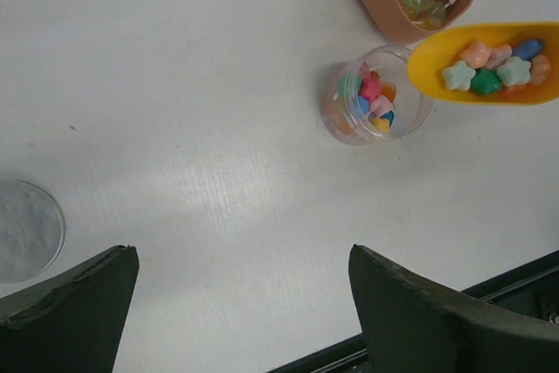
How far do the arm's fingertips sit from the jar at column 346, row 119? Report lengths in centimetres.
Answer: 24.2
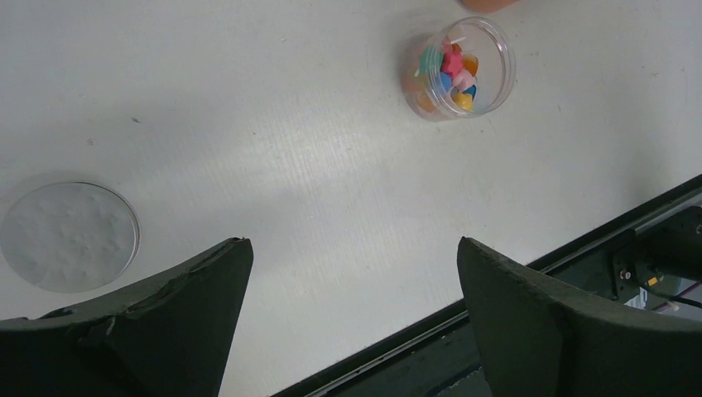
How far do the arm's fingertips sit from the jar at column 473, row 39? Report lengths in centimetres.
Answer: 27.6
